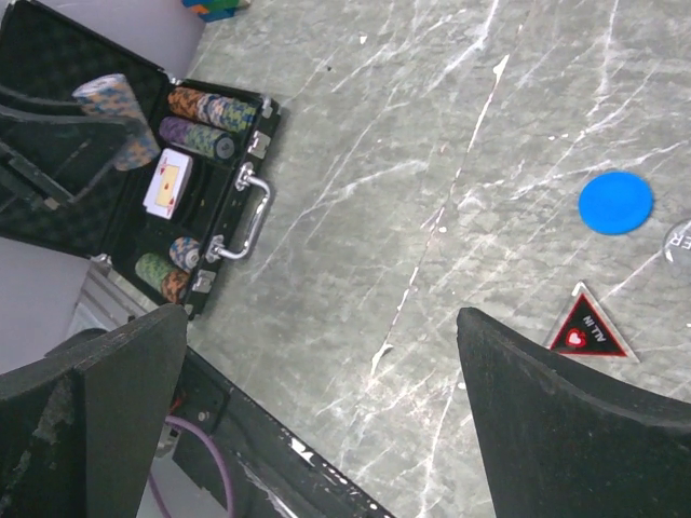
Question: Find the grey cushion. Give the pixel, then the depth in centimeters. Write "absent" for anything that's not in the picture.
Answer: absent

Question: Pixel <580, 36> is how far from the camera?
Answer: approx. 40.8 cm

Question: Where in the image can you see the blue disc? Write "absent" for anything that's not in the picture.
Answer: <617, 203>

